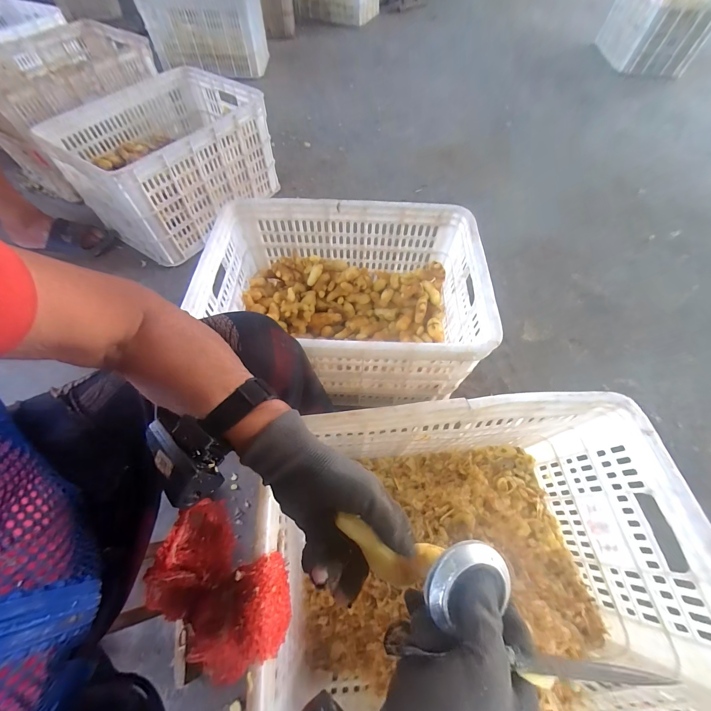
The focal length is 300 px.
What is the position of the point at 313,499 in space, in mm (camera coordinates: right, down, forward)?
(-33, 111, 233)

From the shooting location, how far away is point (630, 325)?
855 mm

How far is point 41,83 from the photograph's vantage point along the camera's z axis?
0.848 m

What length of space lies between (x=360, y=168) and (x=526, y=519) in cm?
116.6

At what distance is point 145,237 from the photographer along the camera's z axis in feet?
2.787

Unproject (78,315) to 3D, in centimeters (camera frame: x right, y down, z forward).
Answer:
(-19.7, -2.9, 21.4)

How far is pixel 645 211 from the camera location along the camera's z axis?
42.92 inches

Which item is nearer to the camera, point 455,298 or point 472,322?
point 472,322

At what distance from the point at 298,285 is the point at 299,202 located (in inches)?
7.40

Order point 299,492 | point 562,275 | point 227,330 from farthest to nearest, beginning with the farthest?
point 562,275
point 227,330
point 299,492

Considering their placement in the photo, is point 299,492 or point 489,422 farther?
point 489,422

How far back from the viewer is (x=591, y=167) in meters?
1.159

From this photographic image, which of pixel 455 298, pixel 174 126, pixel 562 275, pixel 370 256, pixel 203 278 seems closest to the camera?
pixel 203 278

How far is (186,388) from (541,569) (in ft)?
2.067

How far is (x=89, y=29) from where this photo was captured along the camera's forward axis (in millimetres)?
1094

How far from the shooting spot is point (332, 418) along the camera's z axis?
40.5 cm

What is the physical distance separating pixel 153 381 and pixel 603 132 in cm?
188.9

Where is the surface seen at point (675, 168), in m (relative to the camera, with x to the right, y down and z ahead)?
(1.295, -0.756, 1.215)

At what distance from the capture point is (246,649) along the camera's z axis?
0.293 metres

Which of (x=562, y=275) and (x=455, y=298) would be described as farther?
(x=562, y=275)

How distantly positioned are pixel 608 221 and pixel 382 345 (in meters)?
1.126

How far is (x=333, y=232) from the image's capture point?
27.27 inches

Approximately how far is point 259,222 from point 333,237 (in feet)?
0.547
